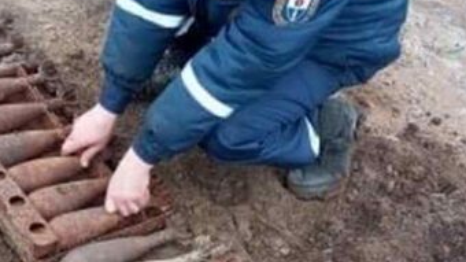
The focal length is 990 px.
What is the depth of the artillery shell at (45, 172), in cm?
354.3
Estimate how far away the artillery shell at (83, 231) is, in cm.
338.3
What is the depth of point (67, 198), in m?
3.476
